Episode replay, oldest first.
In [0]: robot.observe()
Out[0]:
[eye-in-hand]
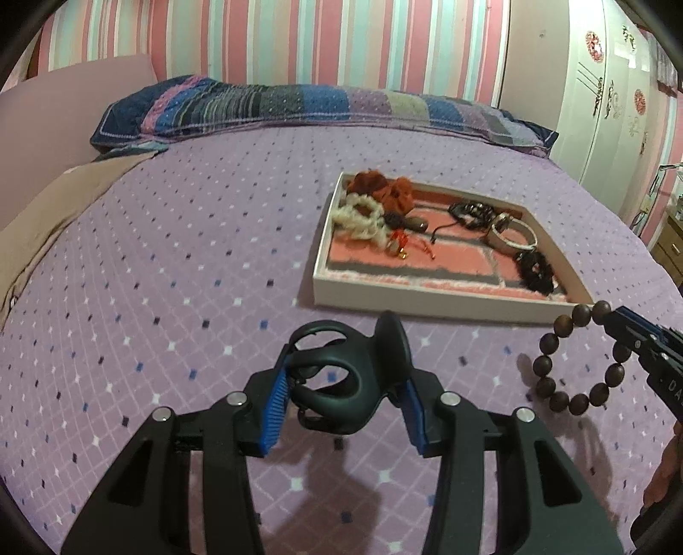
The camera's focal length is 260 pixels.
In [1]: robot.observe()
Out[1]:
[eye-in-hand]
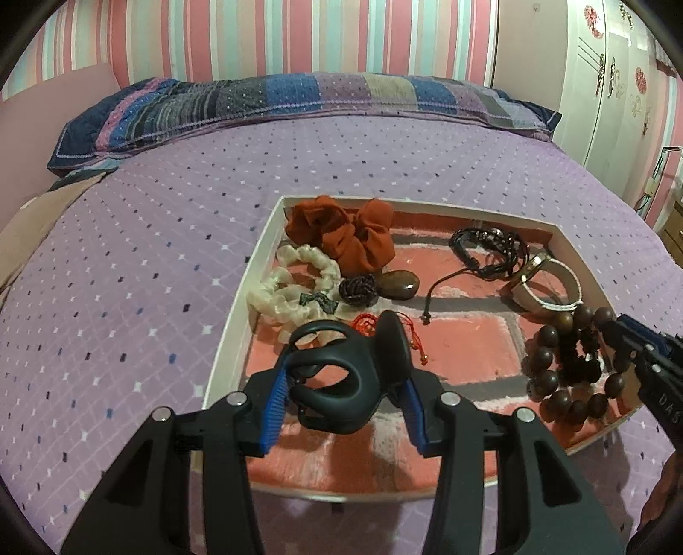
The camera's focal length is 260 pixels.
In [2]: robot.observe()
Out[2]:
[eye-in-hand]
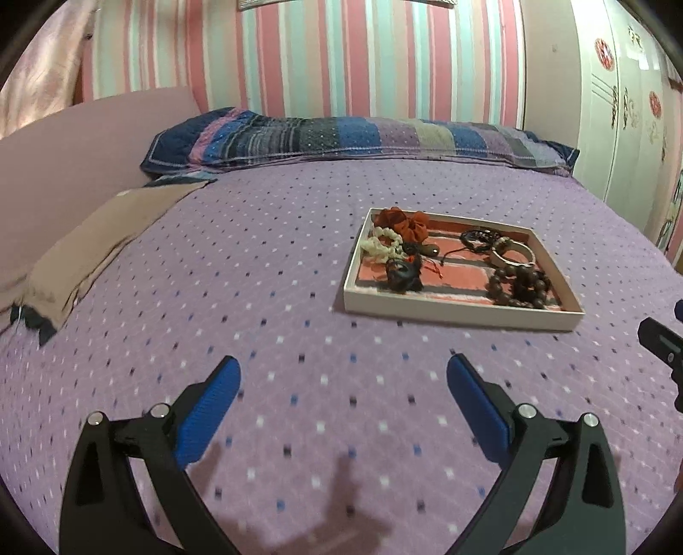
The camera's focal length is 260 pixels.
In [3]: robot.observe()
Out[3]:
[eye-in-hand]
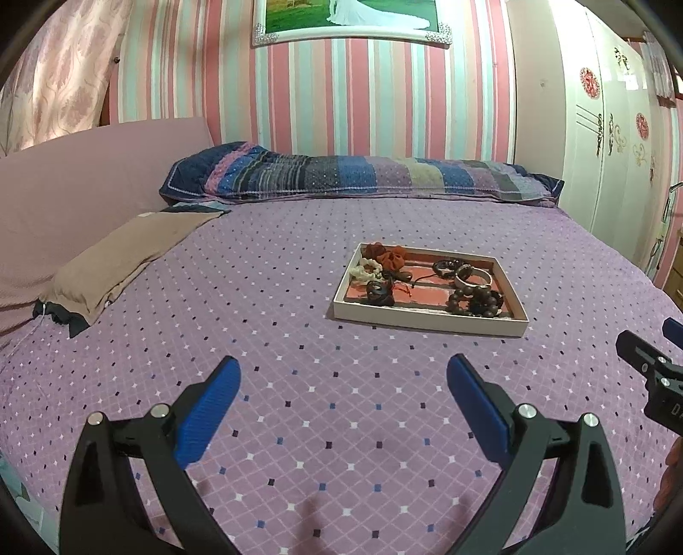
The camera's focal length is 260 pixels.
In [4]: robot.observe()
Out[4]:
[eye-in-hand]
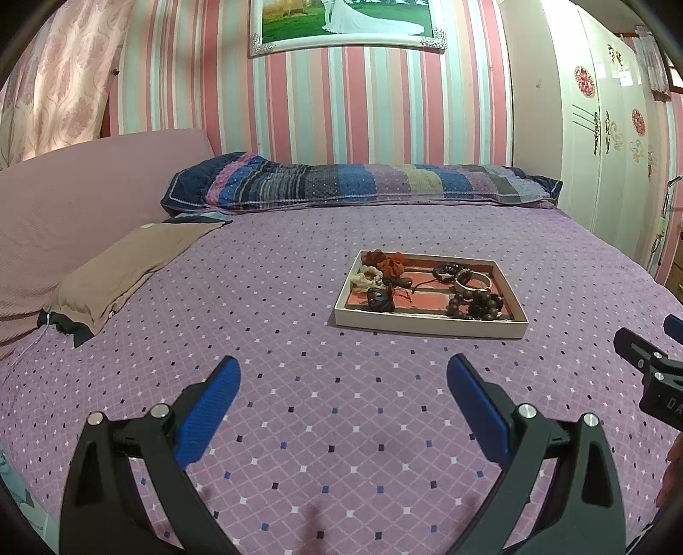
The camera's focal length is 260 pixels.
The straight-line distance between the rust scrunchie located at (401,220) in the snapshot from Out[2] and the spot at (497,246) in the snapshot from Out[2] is 17 centimetres.
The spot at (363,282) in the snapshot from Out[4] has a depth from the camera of 51 centimetres.
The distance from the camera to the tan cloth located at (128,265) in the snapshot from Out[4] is 63 centimetres.
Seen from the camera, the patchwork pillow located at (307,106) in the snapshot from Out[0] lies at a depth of 79 centimetres.
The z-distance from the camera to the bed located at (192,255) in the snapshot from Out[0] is 27 centimetres.
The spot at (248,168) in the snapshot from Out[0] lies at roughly 48 centimetres from the camera.
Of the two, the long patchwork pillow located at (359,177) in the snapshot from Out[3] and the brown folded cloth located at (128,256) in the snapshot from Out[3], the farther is the long patchwork pillow.
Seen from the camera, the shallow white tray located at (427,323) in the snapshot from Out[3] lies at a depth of 39 centimetres.
